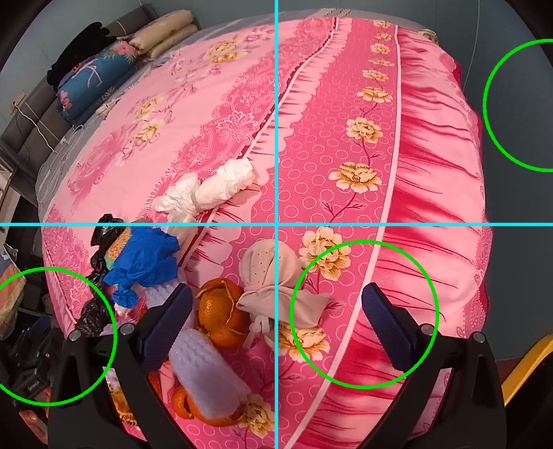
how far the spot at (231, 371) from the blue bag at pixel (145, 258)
0.127 meters
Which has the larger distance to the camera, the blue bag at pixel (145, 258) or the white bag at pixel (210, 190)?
The white bag
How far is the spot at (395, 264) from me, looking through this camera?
0.172 meters
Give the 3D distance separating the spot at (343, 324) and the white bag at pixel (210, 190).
0.196 meters
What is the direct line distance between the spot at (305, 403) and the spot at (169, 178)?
0.336 meters
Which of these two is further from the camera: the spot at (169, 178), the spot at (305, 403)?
The spot at (169, 178)
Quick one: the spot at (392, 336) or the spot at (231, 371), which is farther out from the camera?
The spot at (231, 371)
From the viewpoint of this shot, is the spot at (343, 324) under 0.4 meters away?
Yes
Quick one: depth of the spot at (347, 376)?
0.137 meters
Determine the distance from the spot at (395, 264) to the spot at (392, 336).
0.111 meters
